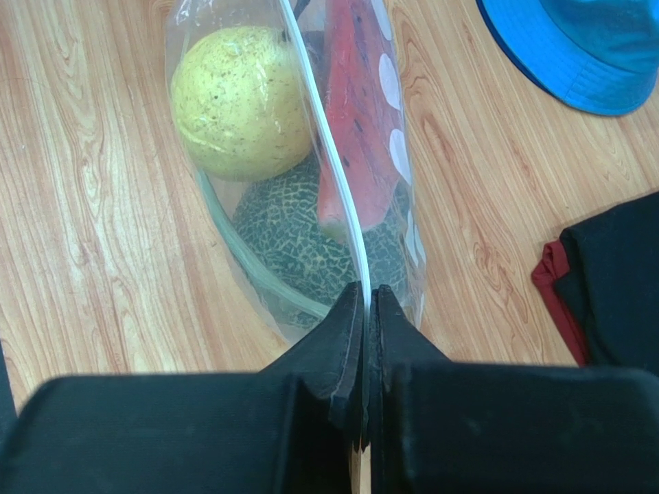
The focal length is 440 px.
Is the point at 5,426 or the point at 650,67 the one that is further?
the point at 650,67

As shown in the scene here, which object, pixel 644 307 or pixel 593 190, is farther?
pixel 593 190

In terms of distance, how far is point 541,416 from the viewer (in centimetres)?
3.1

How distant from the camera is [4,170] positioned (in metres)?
0.33

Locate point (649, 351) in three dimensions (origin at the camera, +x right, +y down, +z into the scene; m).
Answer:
(0.268, 0.088, 0.348)

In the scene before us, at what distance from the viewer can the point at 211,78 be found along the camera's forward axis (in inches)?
7.71

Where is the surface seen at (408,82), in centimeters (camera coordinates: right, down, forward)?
(7.6, -15.6, 41.4)

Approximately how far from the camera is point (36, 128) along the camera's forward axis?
342 millimetres

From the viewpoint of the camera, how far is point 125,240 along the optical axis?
33.5 centimetres

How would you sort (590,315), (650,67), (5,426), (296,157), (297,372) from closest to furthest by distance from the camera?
(297,372) → (296,157) → (5,426) → (590,315) → (650,67)

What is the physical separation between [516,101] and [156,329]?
15.34 inches

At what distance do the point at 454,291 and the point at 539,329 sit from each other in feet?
0.29

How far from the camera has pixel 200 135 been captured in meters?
0.21

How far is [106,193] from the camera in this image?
34.0 centimetres

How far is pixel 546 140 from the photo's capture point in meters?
0.43

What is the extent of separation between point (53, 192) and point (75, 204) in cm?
1.7

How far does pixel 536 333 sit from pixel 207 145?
31.8cm
